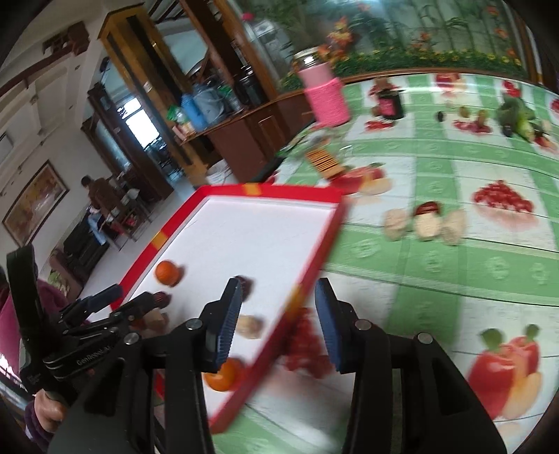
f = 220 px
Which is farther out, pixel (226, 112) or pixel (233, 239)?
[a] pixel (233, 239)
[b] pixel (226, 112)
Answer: [b]
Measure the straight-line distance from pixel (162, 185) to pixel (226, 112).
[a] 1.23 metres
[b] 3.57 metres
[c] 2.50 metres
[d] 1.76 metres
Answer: [c]
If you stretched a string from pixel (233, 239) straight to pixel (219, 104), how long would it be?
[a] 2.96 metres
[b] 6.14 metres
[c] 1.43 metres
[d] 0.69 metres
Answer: [c]
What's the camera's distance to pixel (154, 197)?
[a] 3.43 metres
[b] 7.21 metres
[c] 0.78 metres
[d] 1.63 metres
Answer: [a]
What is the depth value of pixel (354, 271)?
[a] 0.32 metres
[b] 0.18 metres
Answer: [b]
